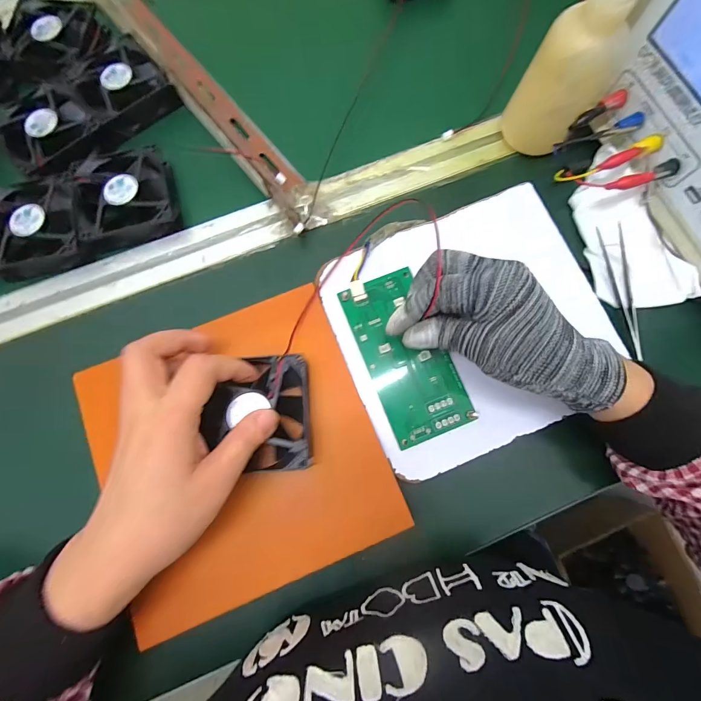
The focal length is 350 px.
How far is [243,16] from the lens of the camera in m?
0.429

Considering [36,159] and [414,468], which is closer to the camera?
[414,468]

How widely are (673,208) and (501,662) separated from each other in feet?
1.177

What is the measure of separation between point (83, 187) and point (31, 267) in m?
0.084

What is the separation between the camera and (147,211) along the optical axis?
1.027ft

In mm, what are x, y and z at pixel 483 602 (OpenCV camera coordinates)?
(75, 142, 199)

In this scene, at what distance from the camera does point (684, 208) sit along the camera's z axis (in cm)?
29.1

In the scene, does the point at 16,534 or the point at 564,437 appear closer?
the point at 564,437

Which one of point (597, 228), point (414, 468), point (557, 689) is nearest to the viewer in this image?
point (557, 689)

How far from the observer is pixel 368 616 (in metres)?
0.210

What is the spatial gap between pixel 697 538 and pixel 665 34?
36.6cm

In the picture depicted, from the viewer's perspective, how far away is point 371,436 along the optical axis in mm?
270

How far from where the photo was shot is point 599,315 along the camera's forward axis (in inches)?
11.47

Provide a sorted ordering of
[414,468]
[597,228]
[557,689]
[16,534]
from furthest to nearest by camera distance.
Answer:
[16,534]
[597,228]
[414,468]
[557,689]

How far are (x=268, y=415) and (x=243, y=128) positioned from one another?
11.39 inches

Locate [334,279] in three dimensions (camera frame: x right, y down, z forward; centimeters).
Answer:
(-1.3, -5.9, 29.5)

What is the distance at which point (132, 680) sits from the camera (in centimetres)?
24.9

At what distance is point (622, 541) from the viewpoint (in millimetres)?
778

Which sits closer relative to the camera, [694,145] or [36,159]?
[694,145]

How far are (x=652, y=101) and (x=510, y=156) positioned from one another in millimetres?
105

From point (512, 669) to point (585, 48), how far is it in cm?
39.5

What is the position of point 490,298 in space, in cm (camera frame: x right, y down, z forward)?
(8.4, -3.1, 21.1)

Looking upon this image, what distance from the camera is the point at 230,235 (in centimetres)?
32.8
